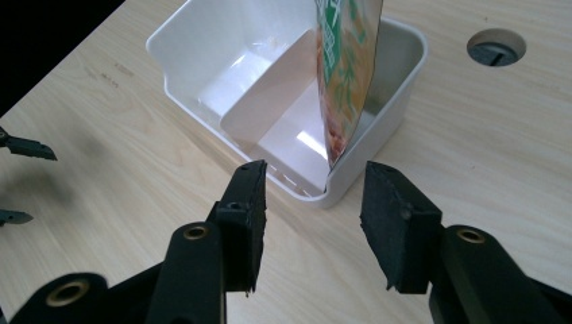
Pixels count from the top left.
Query: Please report the distance between the lens and point (533, 22). In mm, please.
Result: 286 mm.
Query: I'd like the distance from the camera to point (126, 276). In mm, please.
Result: 290 mm.
Query: Tell me the distance from the viewpoint to point (209, 178). In mm, please.
Result: 311 mm.
Query: Quick one: point (228, 72) or point (285, 236), which is farther out from the camera?
Result: Point (228, 72).
Query: Tell me how far it is between point (533, 22) and point (126, 276). In mm, please.
Result: 474 mm.
Query: From the camera, how far is point (528, 186) (mm)?
Result: 230 mm.
Query: Find the distance between point (462, 141) and the camera. In mm, please.
Result: 257 mm.
Query: What is the Euclidean distance between point (462, 141) and point (228, 72) (mm)?
Result: 267 mm.
